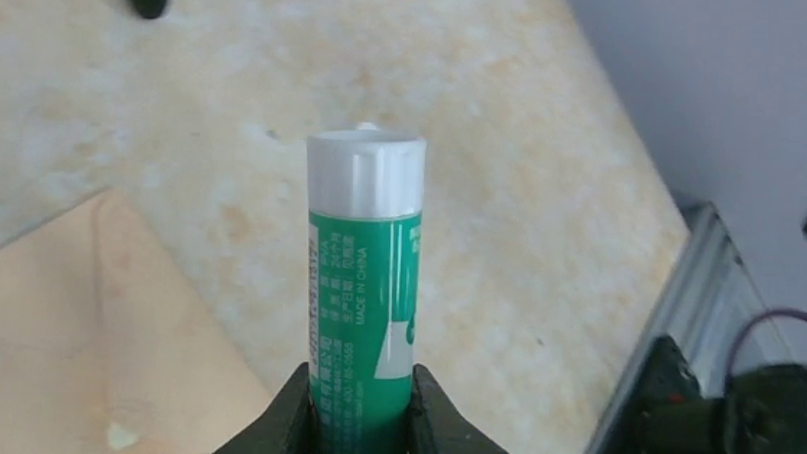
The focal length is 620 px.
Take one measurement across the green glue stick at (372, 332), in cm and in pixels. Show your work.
True size: about 1.8 cm
Opposite edges: (310, 332), (412, 332)
Size in the image = 412 - 310 = 102 px
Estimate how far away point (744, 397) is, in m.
0.403
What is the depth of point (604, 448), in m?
0.454
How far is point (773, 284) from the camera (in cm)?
68.3
